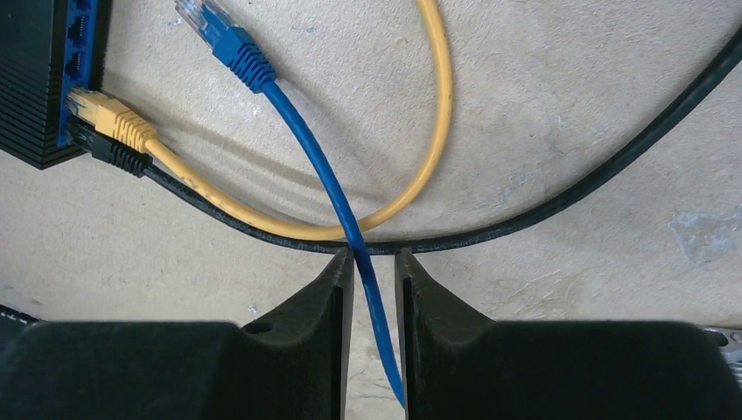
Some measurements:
[request] Could you tell me the width of the yellow plug seen at (96,108)? Report lengths in m. Number only.
[reply] 0.015
